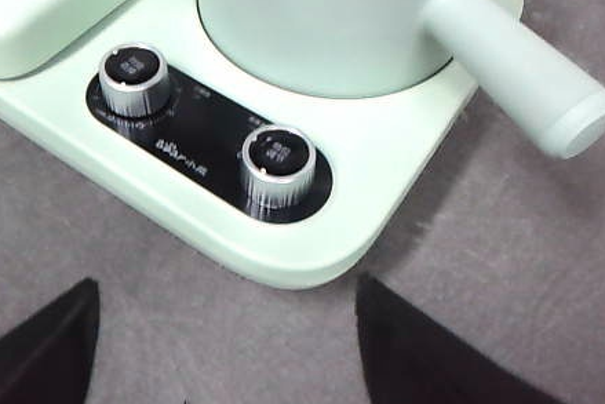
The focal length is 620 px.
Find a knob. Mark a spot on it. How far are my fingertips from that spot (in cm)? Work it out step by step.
Where the fingertips would meet: at (229, 297), depth ~ 12.3 cm
Knob: at (135, 84), depth ~ 29.5 cm
Ahead = object depth - fingertip depth = 29.5 - 12.3 = 17.2 cm
Right of the fingertips ~ -4.3 cm
Down from the fingertips ~ -6.0 cm
Total distance = sqrt(ahead**2 + right**2 + down**2) = sqrt(17.2**2 + (-4.3)**2 + (-6.0)**2) = 18.7 cm
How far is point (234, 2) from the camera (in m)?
0.296
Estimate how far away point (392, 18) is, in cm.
27.1
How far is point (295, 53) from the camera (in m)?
0.296
